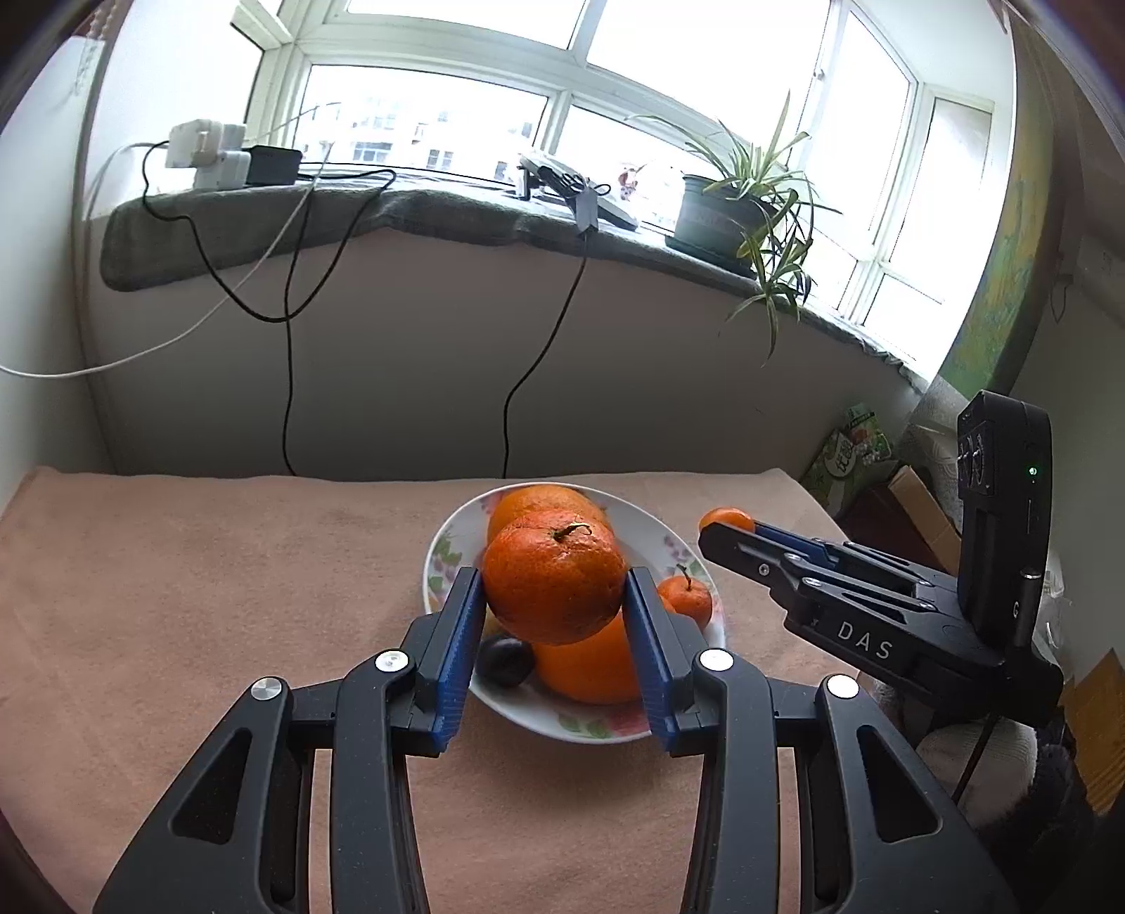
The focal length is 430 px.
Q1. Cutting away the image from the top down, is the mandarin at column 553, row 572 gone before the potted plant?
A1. no

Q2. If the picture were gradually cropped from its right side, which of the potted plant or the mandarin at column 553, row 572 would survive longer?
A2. the mandarin

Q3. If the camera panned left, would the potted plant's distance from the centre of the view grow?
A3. yes

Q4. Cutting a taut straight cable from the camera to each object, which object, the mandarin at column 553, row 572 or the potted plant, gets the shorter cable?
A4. the mandarin

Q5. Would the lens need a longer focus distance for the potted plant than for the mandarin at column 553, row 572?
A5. yes

